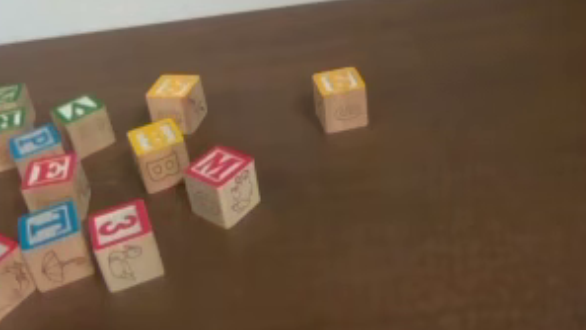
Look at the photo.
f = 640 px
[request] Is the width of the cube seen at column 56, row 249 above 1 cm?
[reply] Yes
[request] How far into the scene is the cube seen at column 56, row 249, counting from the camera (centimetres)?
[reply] The depth is 32.8 cm.
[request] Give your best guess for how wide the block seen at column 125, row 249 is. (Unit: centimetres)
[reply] The block seen at column 125, row 249: about 3.0 cm.
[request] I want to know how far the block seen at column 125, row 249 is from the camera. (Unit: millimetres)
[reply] It's 325 mm away.
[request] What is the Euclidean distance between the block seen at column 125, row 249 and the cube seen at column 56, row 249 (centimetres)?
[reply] About 3.7 cm apart.
